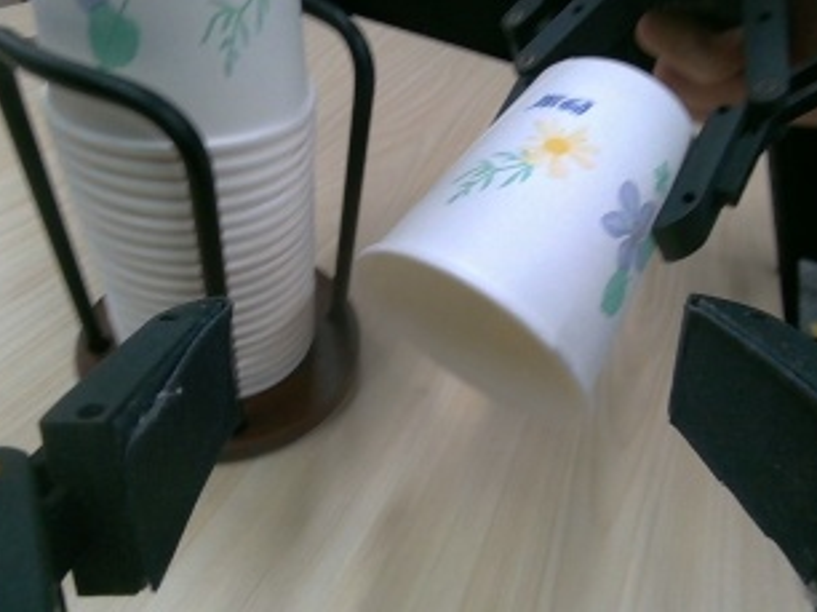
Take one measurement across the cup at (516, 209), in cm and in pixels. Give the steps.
Real span: about 5.3 cm
Endpoints: (446, 174), (640, 271)
Span in the image = sqrt((640 - 446)^2 + (271 - 174)^2) = 217 px
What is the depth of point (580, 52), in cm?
19.4
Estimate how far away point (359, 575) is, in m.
0.179
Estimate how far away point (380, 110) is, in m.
0.425
